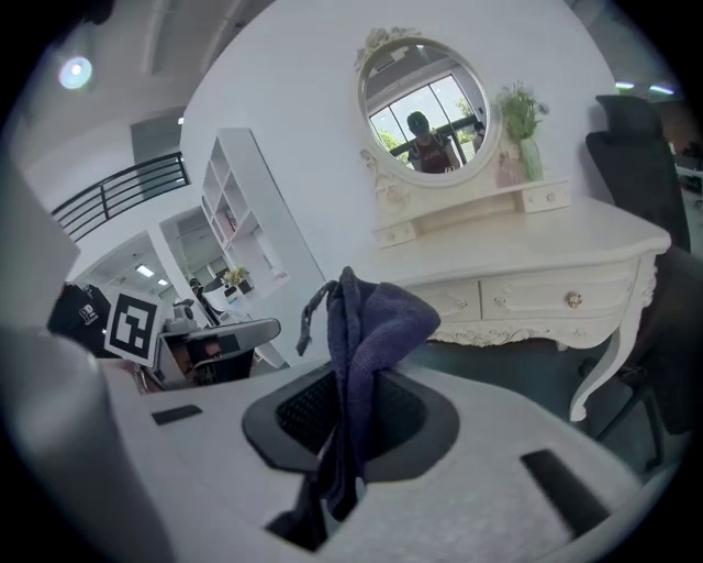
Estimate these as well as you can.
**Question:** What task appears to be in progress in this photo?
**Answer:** Handling a dark purple cloth near a dressing table

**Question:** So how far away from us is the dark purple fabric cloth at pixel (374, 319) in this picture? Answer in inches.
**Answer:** 3.8

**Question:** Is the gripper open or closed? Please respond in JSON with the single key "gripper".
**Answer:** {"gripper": "closed"}

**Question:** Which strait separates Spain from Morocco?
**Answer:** The Strait of Gibraltar

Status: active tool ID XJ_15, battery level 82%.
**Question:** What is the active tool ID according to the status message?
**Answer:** The active tool ID is XJ_15.

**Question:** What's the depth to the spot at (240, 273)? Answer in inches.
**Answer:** 55.4

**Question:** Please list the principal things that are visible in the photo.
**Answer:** Cloth, dressing table, round mirror, vase with flowers, shelves, office chair, square marker, railing

